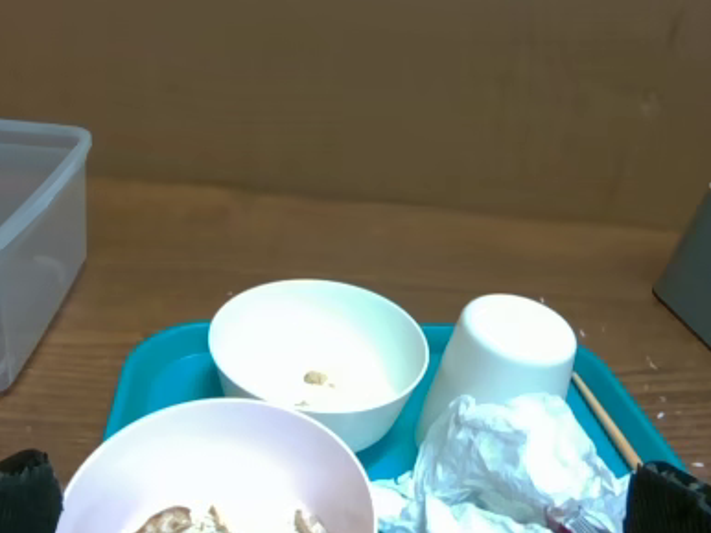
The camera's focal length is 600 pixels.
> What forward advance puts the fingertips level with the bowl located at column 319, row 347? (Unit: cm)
24 cm from the fingertips.
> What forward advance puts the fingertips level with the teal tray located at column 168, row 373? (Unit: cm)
22 cm from the fingertips.
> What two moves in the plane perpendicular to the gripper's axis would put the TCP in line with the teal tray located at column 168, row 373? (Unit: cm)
The gripper should go 10 cm left and 14 cm down.
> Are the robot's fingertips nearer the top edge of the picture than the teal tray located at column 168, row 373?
No.
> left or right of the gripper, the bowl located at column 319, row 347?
For the bowl located at column 319, row 347, it's left.
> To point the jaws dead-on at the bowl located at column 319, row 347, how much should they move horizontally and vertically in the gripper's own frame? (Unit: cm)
In gripper coordinates, pointing the fingers straight at the bowl located at column 319, row 347 calls for a shift of 2 cm left and 13 cm down.
